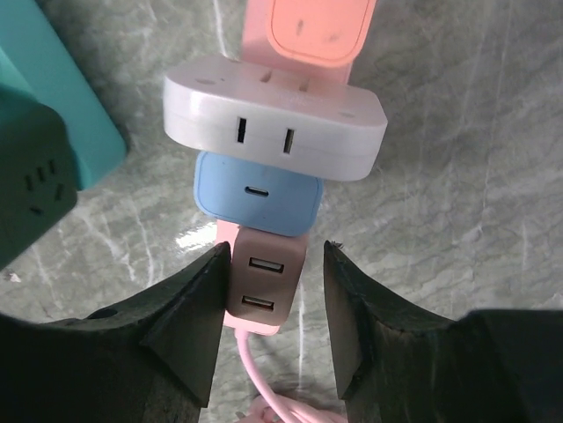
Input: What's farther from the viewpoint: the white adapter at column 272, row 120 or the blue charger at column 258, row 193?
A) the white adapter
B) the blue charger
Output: B
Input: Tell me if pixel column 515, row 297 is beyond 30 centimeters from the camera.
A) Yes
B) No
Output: B
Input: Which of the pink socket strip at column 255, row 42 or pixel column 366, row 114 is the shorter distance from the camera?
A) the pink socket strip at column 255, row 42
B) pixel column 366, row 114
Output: B
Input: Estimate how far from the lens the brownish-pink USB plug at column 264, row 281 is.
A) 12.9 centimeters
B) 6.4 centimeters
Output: A
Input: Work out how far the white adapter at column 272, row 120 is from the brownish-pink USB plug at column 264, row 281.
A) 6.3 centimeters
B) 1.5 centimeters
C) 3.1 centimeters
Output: A
